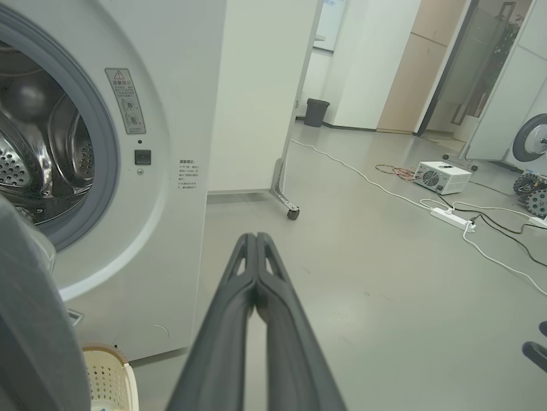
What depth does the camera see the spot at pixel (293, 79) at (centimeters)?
~113.0 centimeters

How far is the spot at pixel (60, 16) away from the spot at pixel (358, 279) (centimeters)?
~100.9 centimeters

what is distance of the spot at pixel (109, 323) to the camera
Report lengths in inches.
~18.1 inches

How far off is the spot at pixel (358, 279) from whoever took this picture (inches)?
~39.4 inches

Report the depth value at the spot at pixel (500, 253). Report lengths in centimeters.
~140.4 centimeters

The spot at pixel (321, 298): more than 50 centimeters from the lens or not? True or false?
true

